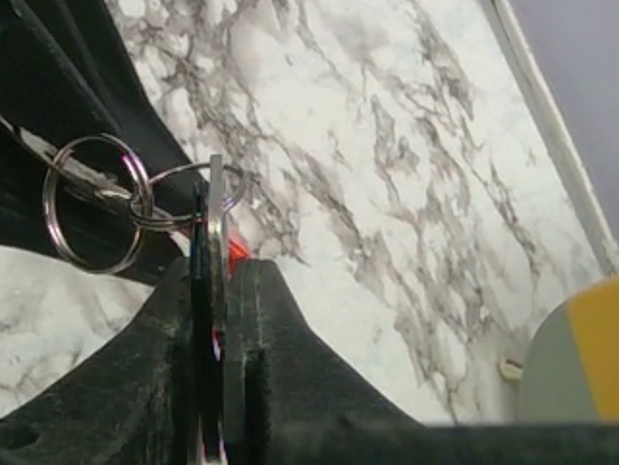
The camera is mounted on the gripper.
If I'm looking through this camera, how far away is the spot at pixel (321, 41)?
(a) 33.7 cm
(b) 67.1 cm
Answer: b
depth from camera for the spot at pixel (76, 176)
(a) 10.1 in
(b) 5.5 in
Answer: b
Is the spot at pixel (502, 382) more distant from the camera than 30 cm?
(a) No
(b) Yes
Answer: b
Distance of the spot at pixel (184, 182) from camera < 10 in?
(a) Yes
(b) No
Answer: a
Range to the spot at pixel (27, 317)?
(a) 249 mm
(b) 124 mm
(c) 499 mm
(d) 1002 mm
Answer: c
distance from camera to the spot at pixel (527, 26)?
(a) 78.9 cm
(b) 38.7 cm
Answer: a
